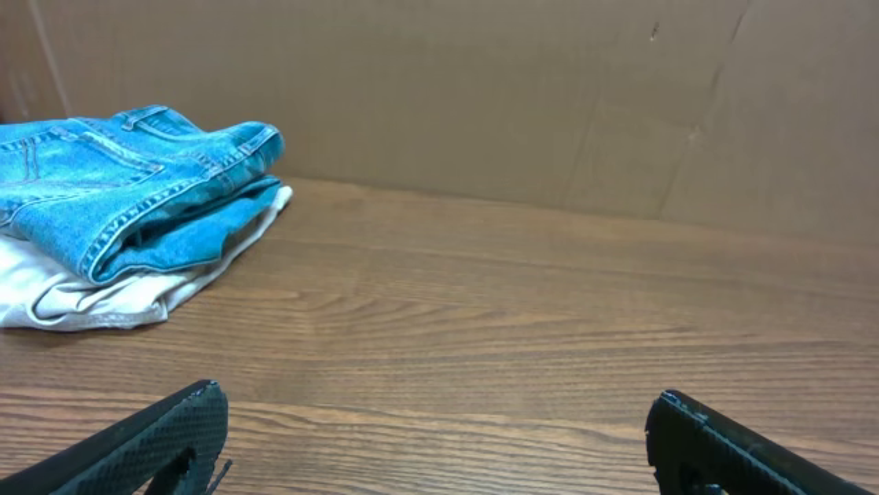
Determine the left-right offset of the jeans @ (132,190) from the fingertips. Answer: 0.245 meters to the left
From this vantage point, how far off is the jeans @ (132,190)? Answer: 0.351 meters
